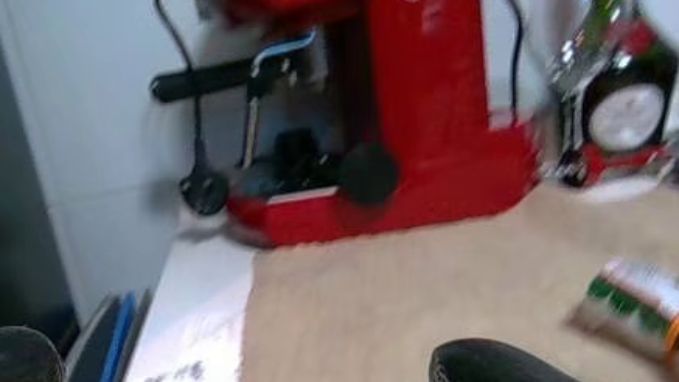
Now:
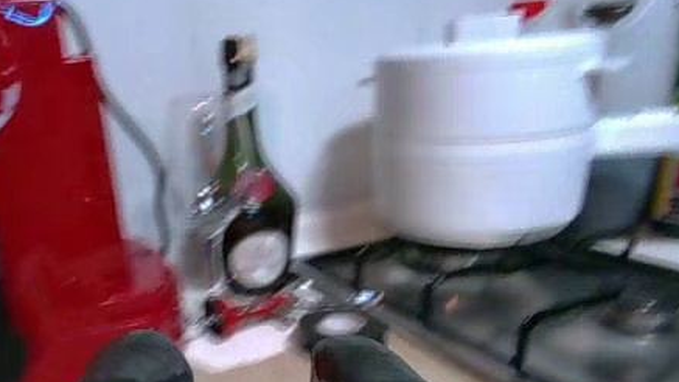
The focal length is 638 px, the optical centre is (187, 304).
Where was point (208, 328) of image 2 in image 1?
[567, 179]
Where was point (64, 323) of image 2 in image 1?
[430, 153]
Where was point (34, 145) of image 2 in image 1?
out of view
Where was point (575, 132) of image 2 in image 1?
out of view
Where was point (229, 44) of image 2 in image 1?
out of view
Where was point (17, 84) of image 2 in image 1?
out of view
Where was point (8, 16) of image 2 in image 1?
out of view
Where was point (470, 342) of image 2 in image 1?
out of view
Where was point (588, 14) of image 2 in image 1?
out of view
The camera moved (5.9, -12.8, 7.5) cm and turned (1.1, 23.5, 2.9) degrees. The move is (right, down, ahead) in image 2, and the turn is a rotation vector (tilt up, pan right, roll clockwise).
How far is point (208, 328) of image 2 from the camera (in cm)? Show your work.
Same point in image 1: (567, 179)
Lens distortion: small
Without the rotation = (567, 179) rotated by (-1.1, -23.5, -2.9) degrees = (263, 197)
Shift in y = 197 - 328 = -131 px
Pixels from centre = 197 - 304 = -107 px
Depth = (focal length * move down - pixels from centre * move ahead) / shift = (638 * (-12.8) - (-107) * 7.5) / (-131) = (-8166.4 - (-802.5)) / (-131) = -7363.9 / (-131) = 56.2 cm
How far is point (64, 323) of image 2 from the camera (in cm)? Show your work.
Same point in image 1: (430, 153)
Lens distortion: small
Without the rotation = (430, 153) rotated by (-1.1, -23.5, -2.9) degrees = (150, 170)
Shift in y = 170 - 323 = -153 px
Pixels from centre = 170 - 304 = -134 px
Depth = (focal length * move down - pixels from centre * move ahead) / shift = (638 * (-12.8) - (-134) * 7.5) / (-153) = (-8166.4 - (-1005)) / (-153) = -7161.4 / (-153) = 46.8 cm
